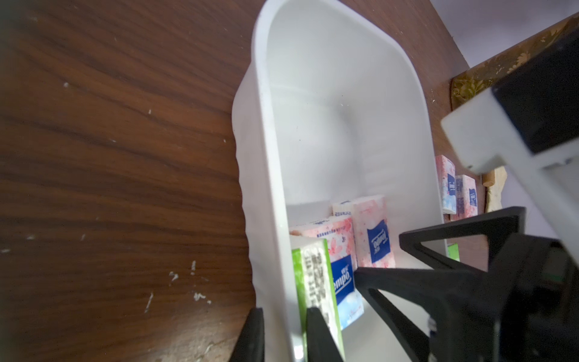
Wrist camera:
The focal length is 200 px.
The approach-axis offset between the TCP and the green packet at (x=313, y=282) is 0.01 m.
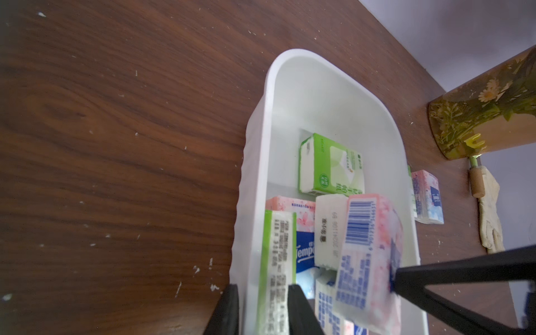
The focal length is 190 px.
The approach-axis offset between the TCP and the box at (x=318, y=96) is 0.13 m.
